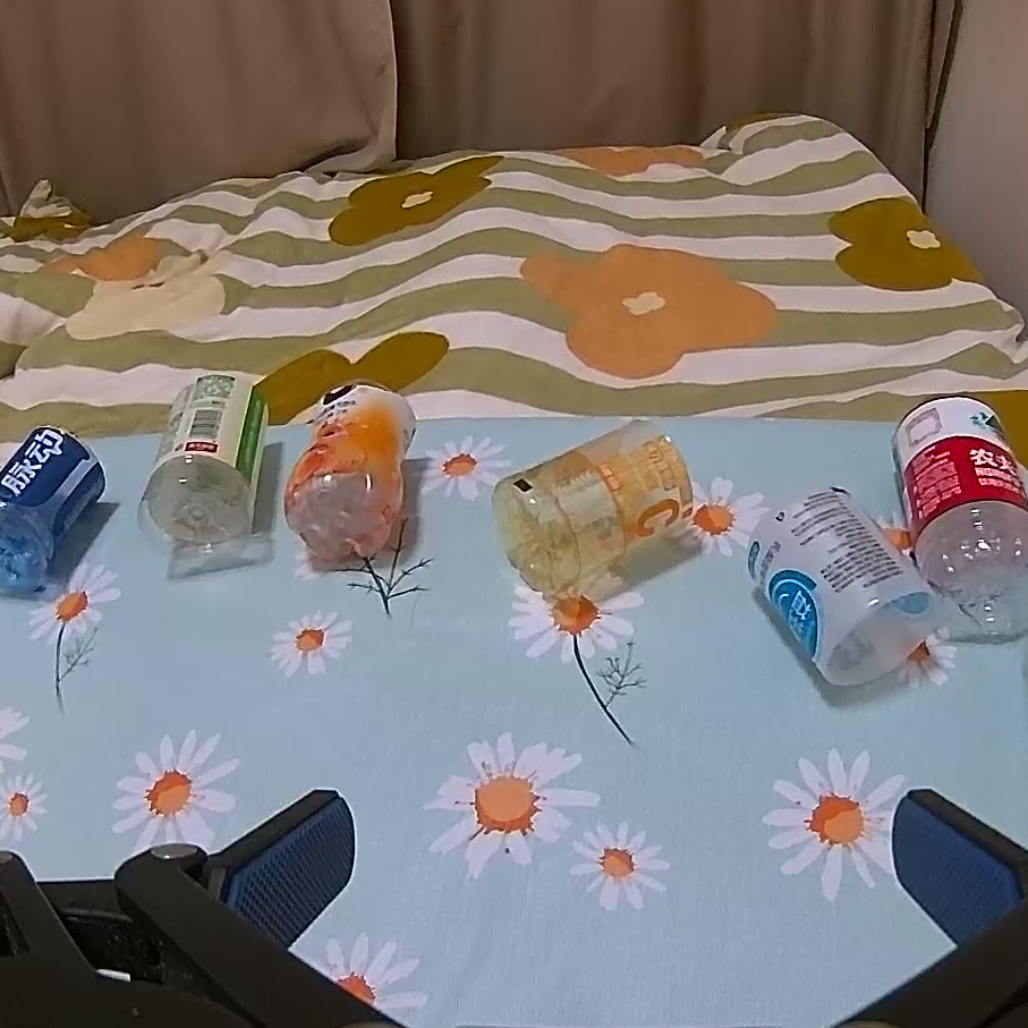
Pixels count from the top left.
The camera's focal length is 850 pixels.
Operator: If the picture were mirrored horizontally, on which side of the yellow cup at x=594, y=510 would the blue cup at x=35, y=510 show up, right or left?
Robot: right
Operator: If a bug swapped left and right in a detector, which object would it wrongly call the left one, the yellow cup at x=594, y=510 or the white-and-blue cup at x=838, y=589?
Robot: the white-and-blue cup
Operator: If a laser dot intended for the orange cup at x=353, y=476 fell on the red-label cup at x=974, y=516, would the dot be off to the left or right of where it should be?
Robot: right
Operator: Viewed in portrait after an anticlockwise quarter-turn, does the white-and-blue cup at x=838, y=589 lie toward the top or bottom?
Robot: top
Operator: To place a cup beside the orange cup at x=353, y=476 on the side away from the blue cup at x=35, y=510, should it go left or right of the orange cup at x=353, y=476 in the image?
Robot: right
